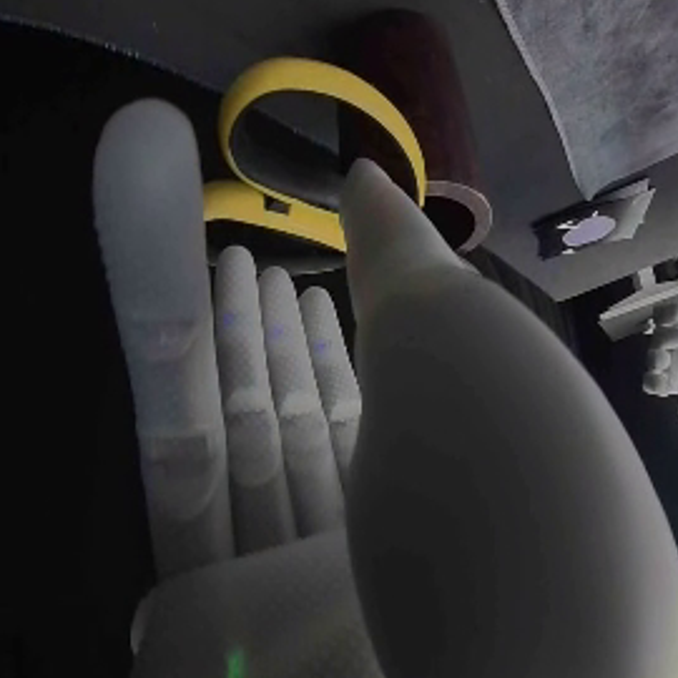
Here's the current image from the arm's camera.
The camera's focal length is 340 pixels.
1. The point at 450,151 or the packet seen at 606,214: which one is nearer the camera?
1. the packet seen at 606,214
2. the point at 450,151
2. the point at 450,151
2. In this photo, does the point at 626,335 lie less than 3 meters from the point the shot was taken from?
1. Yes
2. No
1. Yes
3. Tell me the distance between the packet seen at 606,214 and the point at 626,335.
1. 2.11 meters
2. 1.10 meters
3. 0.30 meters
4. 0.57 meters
1. 2.11 meters
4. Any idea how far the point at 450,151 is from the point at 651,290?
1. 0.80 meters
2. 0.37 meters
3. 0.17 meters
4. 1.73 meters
4. 1.73 meters
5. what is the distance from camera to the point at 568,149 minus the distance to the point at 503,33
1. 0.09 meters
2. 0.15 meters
1. 0.09 meters
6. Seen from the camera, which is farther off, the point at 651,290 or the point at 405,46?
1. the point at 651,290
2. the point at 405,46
1. the point at 651,290
